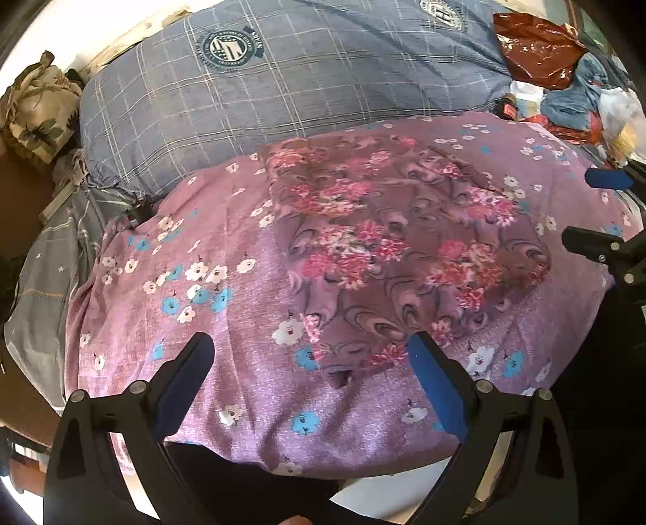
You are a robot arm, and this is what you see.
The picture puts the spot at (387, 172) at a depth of 23.9 centimetres.
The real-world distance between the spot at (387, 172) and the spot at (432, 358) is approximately 21.0 centimetres.
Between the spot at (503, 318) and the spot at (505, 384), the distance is 5.4 centimetres.
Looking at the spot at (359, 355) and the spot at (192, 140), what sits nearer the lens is the spot at (359, 355).
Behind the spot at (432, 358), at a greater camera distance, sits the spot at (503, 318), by 7.2 centimetres.
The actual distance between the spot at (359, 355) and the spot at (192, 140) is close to 48.5 centimetres.
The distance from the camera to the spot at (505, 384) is 12.6 centimetres.
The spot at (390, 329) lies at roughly 15.2 centimetres from the camera.
